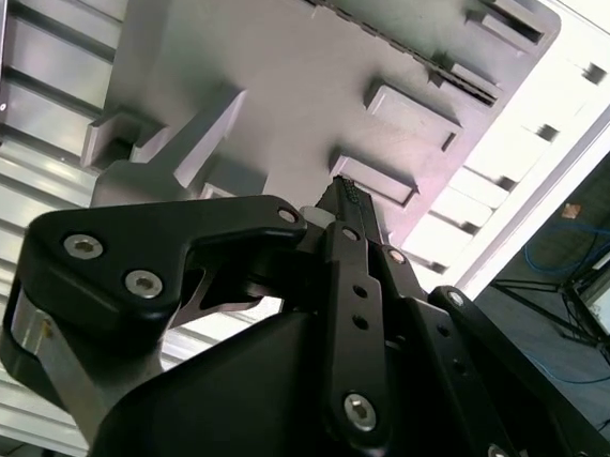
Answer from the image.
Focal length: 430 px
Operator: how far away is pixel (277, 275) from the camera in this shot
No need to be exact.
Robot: 12 centimeters
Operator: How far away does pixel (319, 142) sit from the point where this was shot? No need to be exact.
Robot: 27 centimeters
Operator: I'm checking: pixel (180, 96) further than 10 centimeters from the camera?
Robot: Yes
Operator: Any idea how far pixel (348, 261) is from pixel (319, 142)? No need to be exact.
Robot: 17 centimeters
